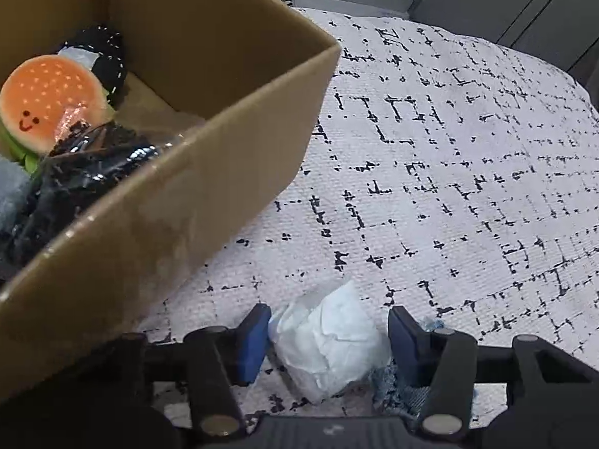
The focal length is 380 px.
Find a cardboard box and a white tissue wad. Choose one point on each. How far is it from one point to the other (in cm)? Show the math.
Cardboard box: at (246, 64), depth: about 13.6 cm
White tissue wad: at (328, 345), depth: about 13.6 cm
Gap in the image plane: about 11.1 cm
Depth gap = 13.6 - 13.6 = 0.0 cm
Total distance = sqrt(gap in the image plane^2 + depth gap^2) = sqrt(11.1^2 + 0.0^2) = 11.1 cm
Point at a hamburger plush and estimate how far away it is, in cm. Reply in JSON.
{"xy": [50, 94], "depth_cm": 12.0}
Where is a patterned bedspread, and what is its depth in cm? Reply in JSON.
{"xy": [464, 181], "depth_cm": 24.3}
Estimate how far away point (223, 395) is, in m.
0.069
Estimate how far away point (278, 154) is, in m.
0.126
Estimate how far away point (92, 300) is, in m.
0.075
